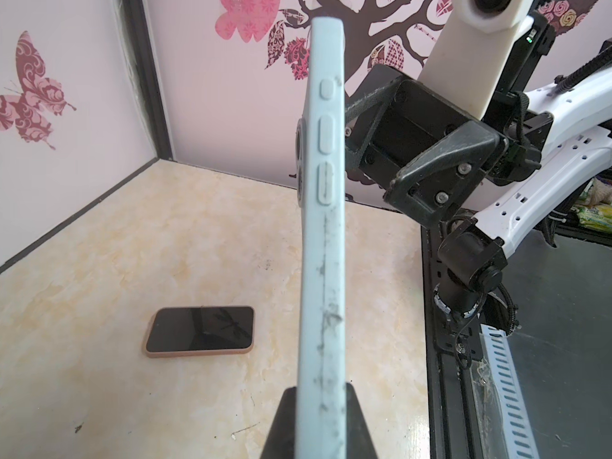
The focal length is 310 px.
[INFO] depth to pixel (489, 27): 16.2 centimeters
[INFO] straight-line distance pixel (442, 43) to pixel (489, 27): 3.0 centimeters
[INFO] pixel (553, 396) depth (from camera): 42.4 centimeters
